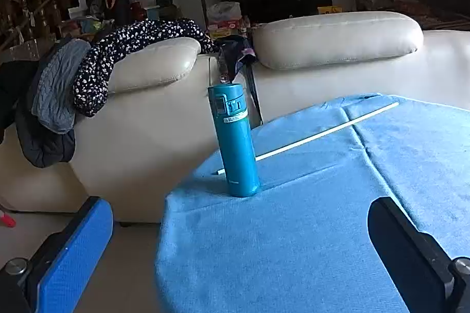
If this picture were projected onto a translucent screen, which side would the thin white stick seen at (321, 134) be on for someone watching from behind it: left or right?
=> left
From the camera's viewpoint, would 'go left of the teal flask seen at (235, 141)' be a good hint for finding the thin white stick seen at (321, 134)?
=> no
